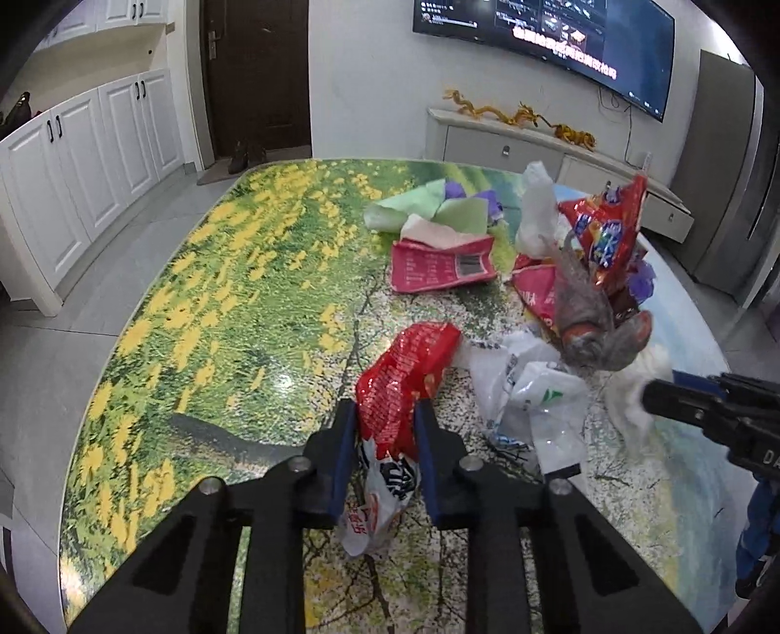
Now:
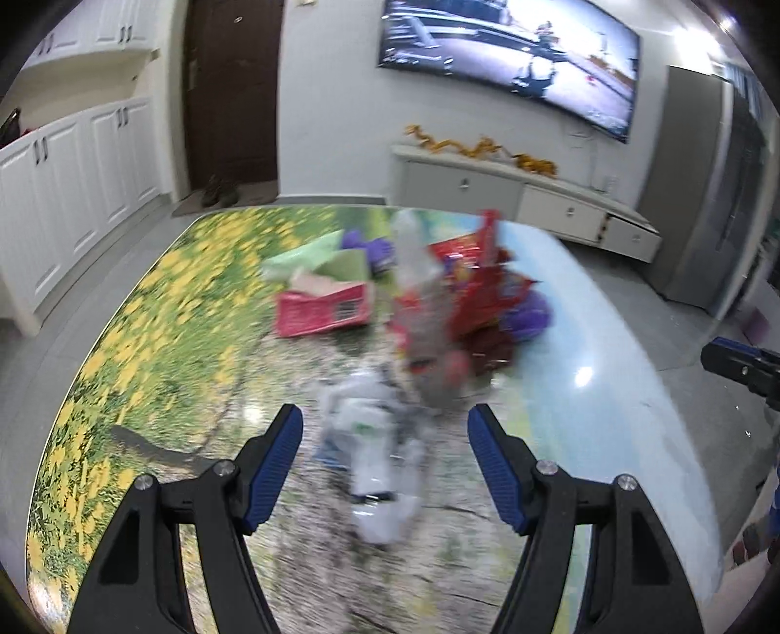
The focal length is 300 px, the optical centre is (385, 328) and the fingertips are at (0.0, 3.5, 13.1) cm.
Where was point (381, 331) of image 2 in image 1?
[505, 290]
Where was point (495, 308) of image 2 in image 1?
[629, 272]
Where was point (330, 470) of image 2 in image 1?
[492, 448]
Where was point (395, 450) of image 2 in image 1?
[574, 420]
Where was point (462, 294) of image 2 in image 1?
[604, 255]
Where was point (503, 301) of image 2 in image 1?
[632, 266]
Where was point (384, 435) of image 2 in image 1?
[567, 403]
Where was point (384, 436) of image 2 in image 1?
[566, 405]
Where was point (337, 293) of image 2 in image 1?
[463, 245]
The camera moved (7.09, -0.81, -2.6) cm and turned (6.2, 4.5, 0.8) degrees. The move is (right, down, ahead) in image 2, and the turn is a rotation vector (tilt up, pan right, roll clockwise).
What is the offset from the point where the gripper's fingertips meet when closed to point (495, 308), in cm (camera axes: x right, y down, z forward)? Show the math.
In image 1: (629, 272)
Lens distortion: too large to triangulate
Depth by eye: about 17.8 cm
Right of the camera: about 6.8 cm
Down from the camera: about -1.3 cm
From the fingertips = (right, down, depth) - fingertips = (6.8, -1.3, 17.8) - (0.0, 3.5, 13.1) = (6.8, -4.8, 4.7) cm
Between the fingers? no
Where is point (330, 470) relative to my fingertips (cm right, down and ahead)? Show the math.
In image 1: (492, 448)
Lens distortion: too large to triangulate
Depth by eye: about 15.0 cm
Right of the camera: about -3.1 cm
Down from the camera: about 7.8 cm
From the fingertips = (right, down, depth) - fingertips = (-3.1, 7.8, 15.0) - (0.0, 3.5, 13.1) = (-3.1, 4.3, 1.9) cm
Between the fingers? no
